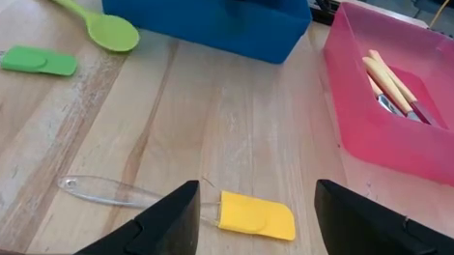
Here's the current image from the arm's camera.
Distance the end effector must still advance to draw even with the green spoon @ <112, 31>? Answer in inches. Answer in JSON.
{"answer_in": 10.3}

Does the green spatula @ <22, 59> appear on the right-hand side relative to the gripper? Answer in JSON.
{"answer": false}

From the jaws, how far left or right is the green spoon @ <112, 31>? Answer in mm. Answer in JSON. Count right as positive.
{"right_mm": -136}

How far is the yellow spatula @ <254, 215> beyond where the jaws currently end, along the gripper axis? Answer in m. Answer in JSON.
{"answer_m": 0.106}

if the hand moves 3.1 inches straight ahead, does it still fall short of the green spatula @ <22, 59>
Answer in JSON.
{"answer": true}

